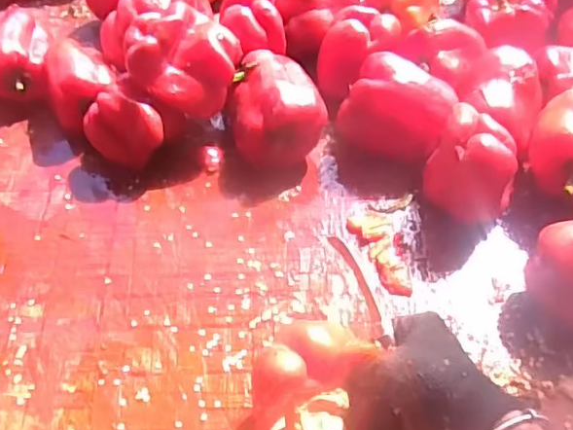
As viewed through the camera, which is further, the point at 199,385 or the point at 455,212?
the point at 455,212

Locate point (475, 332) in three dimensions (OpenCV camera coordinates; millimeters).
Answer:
(158, 98, 491)

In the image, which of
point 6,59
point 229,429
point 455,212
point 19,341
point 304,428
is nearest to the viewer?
point 304,428

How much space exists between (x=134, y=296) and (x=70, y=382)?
0.089 meters

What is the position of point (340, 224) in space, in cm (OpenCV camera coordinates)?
(5.1, 0.9, 56.2)

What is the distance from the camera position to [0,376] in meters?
0.475

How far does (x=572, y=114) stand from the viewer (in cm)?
53.4

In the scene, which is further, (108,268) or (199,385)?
(108,268)

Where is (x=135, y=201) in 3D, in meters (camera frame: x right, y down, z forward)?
(-0.152, -0.013, 0.588)

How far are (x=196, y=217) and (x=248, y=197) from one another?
0.056 meters

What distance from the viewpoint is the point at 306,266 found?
0.534 m

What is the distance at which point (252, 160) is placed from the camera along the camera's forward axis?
592 mm

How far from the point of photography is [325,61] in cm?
64.2

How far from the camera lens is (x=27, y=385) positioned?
470mm

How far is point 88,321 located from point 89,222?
0.111 meters

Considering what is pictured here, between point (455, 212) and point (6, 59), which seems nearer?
point (455, 212)

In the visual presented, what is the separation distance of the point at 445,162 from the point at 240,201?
0.651 feet

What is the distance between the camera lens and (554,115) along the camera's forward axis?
1.794 ft

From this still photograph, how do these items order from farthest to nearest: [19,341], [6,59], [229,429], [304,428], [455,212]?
[6,59] → [455,212] → [19,341] → [229,429] → [304,428]

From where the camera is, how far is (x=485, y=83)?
0.574 m

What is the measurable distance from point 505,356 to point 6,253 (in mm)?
457

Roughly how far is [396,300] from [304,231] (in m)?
0.109

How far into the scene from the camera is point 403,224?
556 millimetres
